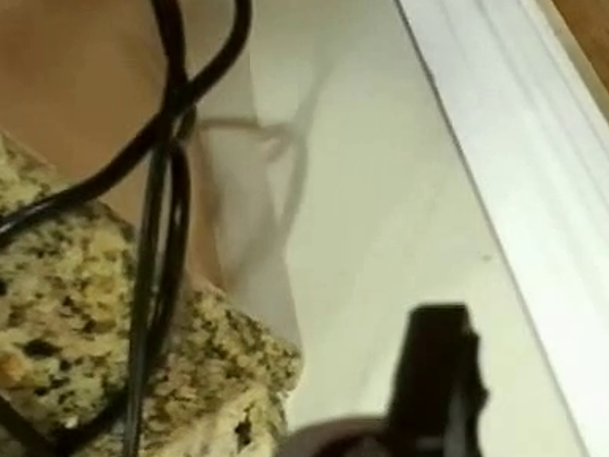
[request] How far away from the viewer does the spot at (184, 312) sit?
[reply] Its depth is about 22.3 in.
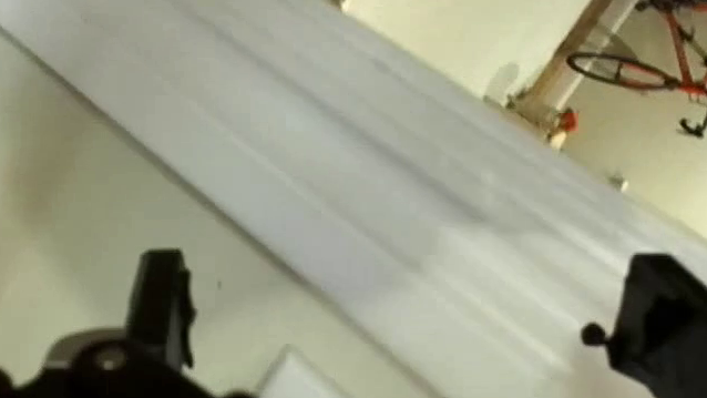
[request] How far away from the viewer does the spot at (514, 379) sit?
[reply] Its depth is about 8.8 in.
